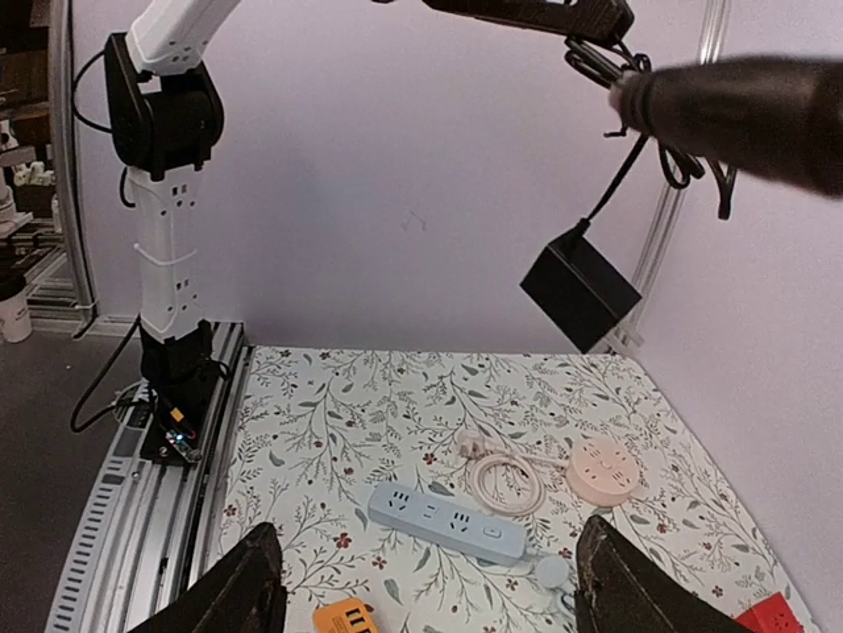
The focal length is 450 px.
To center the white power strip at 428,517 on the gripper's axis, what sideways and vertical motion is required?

6 mm to the right, then 293 mm down

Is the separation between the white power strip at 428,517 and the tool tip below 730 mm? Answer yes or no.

yes

